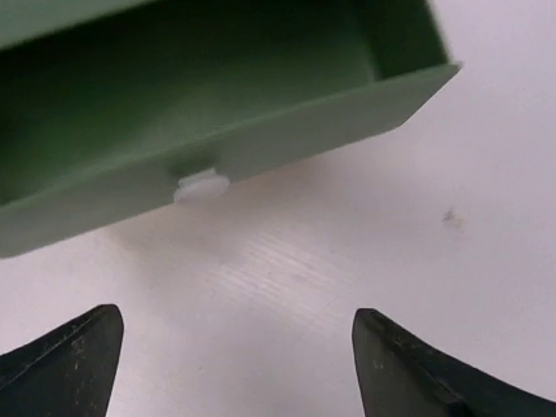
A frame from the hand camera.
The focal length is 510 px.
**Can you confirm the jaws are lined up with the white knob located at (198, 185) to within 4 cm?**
Yep.

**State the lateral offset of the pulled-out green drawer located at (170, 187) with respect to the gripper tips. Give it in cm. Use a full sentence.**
The side offset from the fingertips to the pulled-out green drawer located at (170, 187) works out to 2.9 cm to the left.

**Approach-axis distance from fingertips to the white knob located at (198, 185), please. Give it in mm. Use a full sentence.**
For the fingertips to be even with the white knob located at (198, 185), the arm must advance 63 mm.

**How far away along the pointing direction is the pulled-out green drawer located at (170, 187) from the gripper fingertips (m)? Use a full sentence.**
Along the tool axis, the pulled-out green drawer located at (170, 187) sits beyond the tool tip by 0.067 m.

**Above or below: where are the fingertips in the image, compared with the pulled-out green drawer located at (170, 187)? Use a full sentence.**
The fingertips appear below the pulled-out green drawer located at (170, 187) in the image.

